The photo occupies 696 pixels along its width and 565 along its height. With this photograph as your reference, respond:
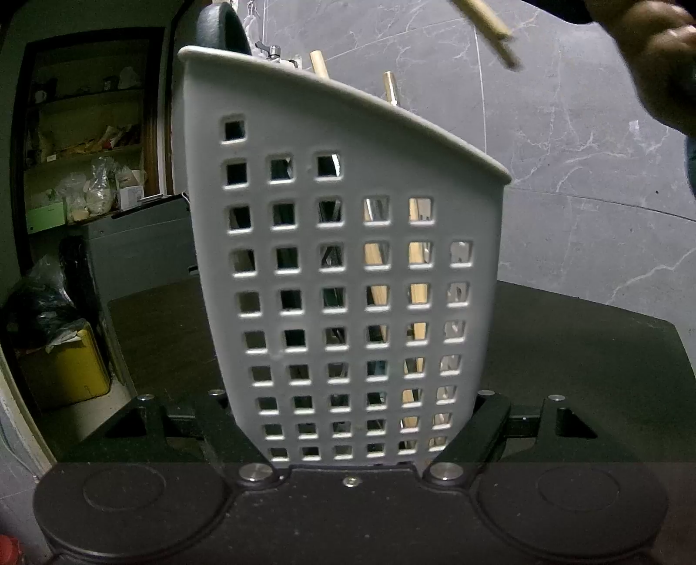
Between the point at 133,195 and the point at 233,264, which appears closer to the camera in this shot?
the point at 233,264

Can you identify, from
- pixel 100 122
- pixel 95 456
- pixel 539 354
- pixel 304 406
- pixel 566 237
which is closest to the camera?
pixel 95 456

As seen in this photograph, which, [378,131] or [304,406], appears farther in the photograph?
[304,406]

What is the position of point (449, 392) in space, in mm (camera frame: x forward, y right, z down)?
(90, 29, 26)

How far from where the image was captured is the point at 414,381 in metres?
0.086

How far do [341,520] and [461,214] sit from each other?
0.069 m

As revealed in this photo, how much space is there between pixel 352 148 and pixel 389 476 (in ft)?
0.227

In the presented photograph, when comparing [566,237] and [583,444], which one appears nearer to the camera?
[583,444]

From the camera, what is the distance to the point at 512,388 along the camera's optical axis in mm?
223

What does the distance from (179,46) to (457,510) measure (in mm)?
2066

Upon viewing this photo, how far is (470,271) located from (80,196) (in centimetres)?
207.7

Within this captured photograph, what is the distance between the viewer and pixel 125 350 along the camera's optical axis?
282mm

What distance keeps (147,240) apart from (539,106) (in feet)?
3.778

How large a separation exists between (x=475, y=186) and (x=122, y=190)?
2013 mm

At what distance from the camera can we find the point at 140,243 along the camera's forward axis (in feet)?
3.098

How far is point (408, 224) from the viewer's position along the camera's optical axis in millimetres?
72

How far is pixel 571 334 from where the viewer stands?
294 mm

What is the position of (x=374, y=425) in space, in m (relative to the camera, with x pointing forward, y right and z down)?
(0.093, 0.008, 0.037)

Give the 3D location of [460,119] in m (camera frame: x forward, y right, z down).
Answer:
(0.456, 0.183, -0.302)

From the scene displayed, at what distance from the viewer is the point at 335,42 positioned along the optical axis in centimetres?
56.4

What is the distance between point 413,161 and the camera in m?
0.066

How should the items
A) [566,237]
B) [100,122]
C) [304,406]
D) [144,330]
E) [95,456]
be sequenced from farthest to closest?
[100,122] > [566,237] > [144,330] > [304,406] > [95,456]

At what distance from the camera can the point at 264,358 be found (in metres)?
0.080
